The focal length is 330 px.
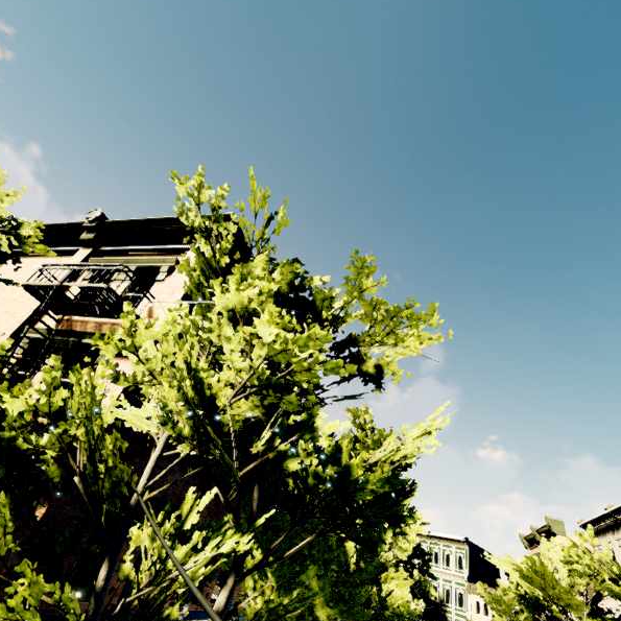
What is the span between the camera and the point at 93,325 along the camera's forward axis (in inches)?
373

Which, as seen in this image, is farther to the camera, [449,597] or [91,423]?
[449,597]

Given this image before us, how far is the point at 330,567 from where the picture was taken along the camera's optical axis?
8322mm

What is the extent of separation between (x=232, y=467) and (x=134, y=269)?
868 cm

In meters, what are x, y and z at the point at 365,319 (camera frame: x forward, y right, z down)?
(5.62, 0.93, 0.17)

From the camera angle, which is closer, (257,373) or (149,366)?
(257,373)

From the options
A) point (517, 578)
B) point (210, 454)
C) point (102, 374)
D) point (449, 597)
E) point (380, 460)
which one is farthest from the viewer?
point (449, 597)

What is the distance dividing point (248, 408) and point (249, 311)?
173 centimetres

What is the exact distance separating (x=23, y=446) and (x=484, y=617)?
169 ft

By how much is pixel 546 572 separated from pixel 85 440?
78.4ft

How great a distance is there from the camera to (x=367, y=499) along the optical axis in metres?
4.33

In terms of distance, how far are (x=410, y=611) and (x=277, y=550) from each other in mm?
16553

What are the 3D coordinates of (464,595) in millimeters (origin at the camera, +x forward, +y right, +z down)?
(39575, 18614, 34453)

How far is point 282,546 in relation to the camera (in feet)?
20.6

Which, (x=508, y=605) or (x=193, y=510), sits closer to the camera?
(x=193, y=510)

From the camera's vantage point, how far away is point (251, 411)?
211 inches

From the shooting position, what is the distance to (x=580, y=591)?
676 inches

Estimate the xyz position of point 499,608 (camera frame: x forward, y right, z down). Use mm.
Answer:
(32094, 18458, 29258)

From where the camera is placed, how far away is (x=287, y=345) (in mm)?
3637

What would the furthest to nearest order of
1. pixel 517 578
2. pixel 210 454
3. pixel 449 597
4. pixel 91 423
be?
pixel 449 597
pixel 517 578
pixel 210 454
pixel 91 423

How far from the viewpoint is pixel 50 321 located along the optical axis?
33.0 feet

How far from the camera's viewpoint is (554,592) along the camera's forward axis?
1682 cm

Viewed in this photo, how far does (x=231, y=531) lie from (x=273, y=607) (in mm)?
2383
